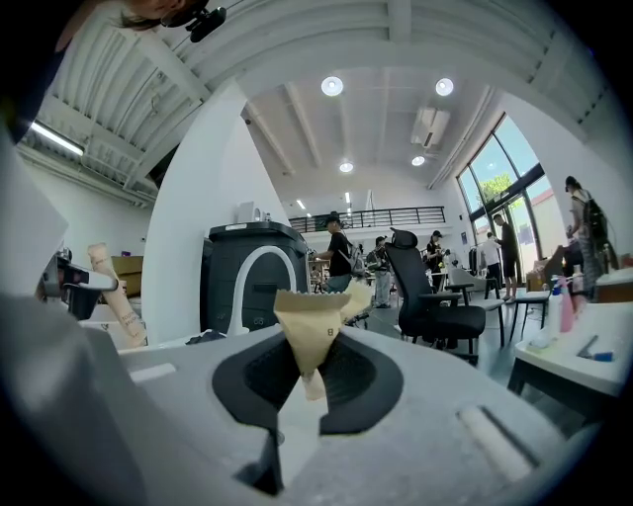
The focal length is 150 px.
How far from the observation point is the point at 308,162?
5485 millimetres

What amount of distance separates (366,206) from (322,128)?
324.1 centimetres

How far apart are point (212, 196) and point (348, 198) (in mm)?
5671

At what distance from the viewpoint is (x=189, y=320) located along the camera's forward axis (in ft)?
1.84

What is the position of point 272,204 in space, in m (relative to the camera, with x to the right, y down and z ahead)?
(-0.888, -0.978, 2.934)

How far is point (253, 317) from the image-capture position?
638 mm

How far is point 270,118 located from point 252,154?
2.88m

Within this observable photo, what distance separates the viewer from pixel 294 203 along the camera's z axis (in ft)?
20.58

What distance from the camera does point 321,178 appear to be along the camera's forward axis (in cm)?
569.2

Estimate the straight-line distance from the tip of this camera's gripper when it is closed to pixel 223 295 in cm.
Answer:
76.6

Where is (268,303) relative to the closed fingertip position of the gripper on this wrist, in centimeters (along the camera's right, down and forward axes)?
(-20.9, 18.7, 54.2)

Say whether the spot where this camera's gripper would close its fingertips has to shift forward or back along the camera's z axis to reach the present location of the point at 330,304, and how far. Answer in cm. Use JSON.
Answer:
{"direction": "back", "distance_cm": 2.1}

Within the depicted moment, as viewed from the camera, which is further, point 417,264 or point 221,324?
point 417,264

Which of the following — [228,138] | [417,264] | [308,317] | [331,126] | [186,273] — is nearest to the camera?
[308,317]

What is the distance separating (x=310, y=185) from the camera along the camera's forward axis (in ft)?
19.25

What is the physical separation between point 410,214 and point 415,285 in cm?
518.9

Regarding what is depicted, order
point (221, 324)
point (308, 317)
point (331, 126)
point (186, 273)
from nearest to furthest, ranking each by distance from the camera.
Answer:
point (308, 317), point (186, 273), point (221, 324), point (331, 126)

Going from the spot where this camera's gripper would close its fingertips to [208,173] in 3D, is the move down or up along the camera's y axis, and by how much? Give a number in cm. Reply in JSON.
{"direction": "up", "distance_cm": 51.2}

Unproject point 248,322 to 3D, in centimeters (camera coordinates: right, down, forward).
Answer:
(-31.7, 33.7, 63.5)

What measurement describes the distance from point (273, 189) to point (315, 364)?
356.4cm

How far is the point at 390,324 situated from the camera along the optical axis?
2029 mm

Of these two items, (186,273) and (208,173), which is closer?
(186,273)

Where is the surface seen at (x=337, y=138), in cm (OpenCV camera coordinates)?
(76.3, -391.7, 444.8)

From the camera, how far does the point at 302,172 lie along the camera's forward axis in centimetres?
582.8

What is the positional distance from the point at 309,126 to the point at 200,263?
543.2 cm

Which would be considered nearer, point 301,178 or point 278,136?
point 278,136

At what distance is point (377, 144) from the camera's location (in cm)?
429.5
